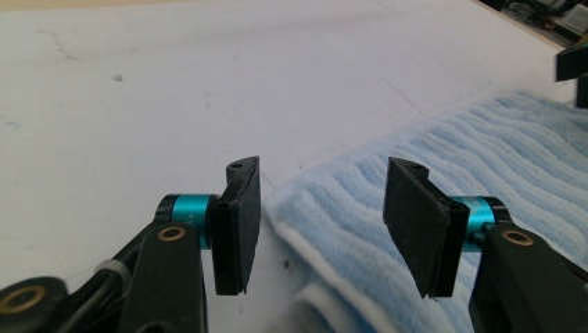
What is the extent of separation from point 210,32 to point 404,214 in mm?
222

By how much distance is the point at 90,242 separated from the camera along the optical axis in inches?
4.88

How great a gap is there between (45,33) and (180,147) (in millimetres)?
135

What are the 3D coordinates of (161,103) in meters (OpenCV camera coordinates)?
(-0.081, -0.039, 0.183)

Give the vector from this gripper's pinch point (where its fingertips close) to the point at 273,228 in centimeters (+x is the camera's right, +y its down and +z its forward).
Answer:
(-1.9, 2.2, 3.2)

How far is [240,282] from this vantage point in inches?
3.01

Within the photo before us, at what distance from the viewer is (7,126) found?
150 mm

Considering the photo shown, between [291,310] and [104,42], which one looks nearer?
[291,310]

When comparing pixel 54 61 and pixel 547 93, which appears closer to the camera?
pixel 54 61

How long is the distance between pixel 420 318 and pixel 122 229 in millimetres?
125

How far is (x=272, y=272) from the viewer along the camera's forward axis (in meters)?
0.132

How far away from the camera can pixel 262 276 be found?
0.428ft

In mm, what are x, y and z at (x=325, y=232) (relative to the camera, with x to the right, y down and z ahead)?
(14, 30, 137)

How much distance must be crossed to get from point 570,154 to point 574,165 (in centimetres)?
1.3

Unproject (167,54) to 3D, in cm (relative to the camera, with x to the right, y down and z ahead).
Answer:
(-9.1, -8.0, 21.4)

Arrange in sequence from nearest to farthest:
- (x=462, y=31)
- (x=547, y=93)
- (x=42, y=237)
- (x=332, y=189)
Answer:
1. (x=42, y=237)
2. (x=332, y=189)
3. (x=547, y=93)
4. (x=462, y=31)

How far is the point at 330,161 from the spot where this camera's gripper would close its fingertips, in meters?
0.071

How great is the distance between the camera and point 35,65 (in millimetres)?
180

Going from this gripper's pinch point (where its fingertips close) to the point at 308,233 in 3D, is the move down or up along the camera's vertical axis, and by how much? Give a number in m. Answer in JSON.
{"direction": "down", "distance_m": 0.023}

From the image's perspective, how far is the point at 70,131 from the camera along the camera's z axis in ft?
0.511

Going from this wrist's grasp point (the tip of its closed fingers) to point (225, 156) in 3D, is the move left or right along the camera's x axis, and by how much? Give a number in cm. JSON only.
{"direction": "left", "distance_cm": 4.8}

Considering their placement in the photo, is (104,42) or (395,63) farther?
(395,63)

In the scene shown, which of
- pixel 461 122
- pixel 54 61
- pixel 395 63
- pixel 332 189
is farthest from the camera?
pixel 395 63

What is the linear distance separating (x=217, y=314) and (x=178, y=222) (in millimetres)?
65

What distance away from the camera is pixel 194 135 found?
0.566 feet

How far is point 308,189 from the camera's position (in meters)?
0.162

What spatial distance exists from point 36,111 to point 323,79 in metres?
0.183
